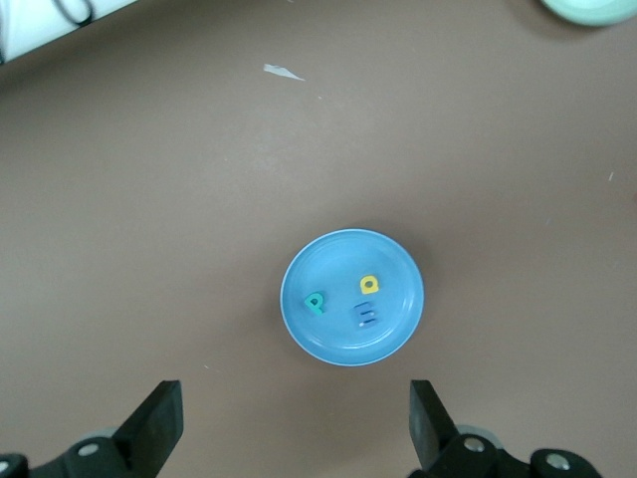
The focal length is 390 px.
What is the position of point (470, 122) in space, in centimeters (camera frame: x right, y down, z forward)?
(20.2, -16.3, 52.1)

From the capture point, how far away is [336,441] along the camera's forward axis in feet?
1.94

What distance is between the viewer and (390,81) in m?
0.51

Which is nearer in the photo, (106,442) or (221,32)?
(106,442)

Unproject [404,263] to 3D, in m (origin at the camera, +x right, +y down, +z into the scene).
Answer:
(0.114, 0.028, 0.531)

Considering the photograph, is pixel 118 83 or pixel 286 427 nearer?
pixel 118 83

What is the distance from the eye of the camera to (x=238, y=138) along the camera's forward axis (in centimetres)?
51.8

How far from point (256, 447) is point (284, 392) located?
0.10 metres

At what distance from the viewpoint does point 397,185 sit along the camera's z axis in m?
0.53

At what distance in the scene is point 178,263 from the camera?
54.3 cm

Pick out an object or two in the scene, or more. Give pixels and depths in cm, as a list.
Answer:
- blue plate (339, 254): 53.9 cm

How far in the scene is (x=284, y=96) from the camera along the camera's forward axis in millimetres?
510

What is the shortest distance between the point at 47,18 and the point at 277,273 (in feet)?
1.41

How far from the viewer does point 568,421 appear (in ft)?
1.95

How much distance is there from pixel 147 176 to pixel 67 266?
17.4 centimetres

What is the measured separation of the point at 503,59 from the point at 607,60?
0.462ft

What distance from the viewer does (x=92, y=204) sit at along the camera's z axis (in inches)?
20.74
